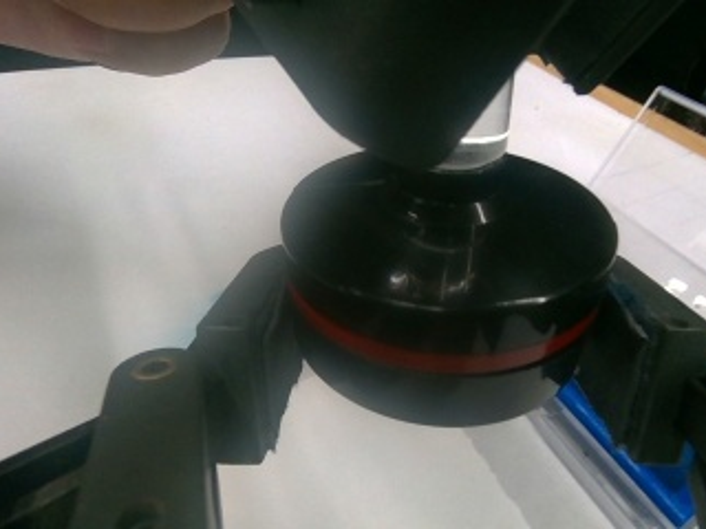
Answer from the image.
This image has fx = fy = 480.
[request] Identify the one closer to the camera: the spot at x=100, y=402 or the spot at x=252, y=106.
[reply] the spot at x=100, y=402
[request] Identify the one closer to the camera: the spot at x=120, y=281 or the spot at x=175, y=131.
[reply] the spot at x=120, y=281
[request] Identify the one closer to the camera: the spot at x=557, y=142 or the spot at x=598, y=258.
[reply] the spot at x=598, y=258
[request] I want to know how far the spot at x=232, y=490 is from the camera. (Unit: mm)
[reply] 159 millimeters
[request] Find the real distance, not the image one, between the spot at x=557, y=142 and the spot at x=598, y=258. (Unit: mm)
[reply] 340 millimeters
